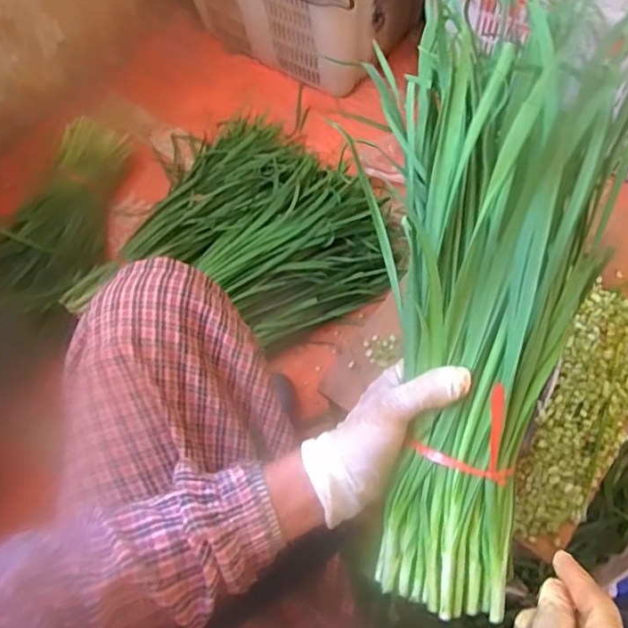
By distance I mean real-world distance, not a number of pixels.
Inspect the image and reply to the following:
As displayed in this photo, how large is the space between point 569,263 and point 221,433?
327mm

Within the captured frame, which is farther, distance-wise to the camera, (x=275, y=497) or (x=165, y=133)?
(x=165, y=133)

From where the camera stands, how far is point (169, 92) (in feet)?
4.013

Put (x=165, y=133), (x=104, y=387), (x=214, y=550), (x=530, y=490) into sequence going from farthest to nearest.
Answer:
1. (x=165, y=133)
2. (x=530, y=490)
3. (x=104, y=387)
4. (x=214, y=550)

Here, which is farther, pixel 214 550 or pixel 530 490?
pixel 530 490

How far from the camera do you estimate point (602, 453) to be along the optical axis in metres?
0.627

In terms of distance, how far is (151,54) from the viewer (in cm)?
126.6

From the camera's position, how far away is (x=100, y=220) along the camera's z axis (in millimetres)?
1062

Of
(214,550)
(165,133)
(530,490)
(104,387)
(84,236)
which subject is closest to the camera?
(214,550)

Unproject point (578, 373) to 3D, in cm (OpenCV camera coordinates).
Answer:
(31.1, 6.9, 65.2)

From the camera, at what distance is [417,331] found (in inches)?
16.73

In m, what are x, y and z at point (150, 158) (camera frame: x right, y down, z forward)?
(-0.297, -0.294, 1.128)

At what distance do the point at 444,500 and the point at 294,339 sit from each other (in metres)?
0.576

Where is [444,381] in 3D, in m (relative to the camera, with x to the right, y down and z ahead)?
(0.092, 0.046, 0.398)

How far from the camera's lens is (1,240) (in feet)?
3.194

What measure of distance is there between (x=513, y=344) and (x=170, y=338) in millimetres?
283

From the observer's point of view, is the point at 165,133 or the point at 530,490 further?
the point at 165,133

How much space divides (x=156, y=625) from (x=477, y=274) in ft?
1.010

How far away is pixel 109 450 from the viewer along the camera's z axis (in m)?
0.503

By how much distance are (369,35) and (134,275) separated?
793mm

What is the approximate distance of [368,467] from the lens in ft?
1.389

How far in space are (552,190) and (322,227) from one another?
560mm

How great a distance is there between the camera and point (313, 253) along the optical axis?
36.60 inches
